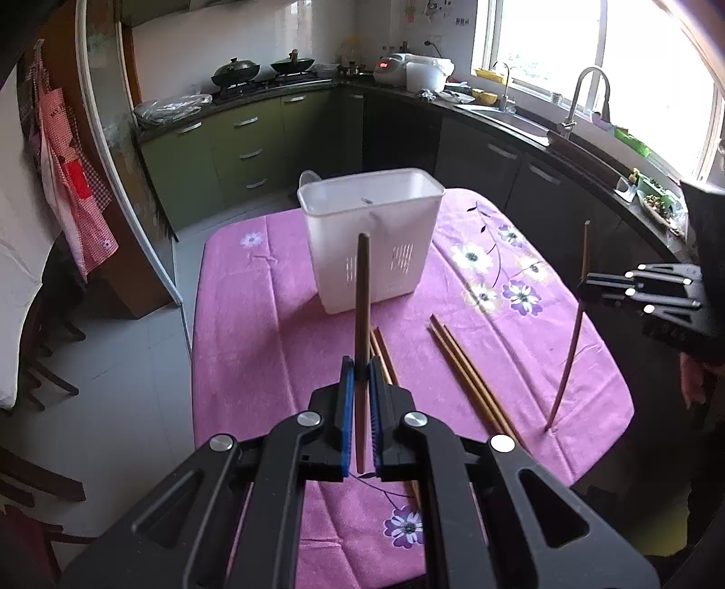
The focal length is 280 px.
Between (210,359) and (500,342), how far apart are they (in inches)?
15.19

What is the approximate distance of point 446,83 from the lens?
1.134 metres

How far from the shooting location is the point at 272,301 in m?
0.379

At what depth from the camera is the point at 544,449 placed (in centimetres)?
24.3

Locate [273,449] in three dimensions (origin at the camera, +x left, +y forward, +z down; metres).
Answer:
(0.023, 0.065, 0.041)

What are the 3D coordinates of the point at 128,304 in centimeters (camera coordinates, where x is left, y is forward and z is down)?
(123.8, 111.2, 3.8)

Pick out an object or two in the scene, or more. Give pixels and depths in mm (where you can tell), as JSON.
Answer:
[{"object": "desk", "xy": [254, 326], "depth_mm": 352}, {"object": "white utensil holder", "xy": [376, 240]}]

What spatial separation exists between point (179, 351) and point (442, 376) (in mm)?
1260

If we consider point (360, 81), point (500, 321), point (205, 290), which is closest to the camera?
point (500, 321)

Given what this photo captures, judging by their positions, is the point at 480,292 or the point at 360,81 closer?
the point at 480,292

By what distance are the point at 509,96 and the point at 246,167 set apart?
1641 millimetres

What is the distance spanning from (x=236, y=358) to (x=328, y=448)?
29.2 centimetres

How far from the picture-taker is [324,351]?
0.333m

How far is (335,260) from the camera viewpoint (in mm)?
290

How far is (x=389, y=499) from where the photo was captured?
22.4 cm

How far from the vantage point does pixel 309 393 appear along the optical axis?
29.8 cm

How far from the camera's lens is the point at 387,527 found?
20.4 cm

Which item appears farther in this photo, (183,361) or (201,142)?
(201,142)
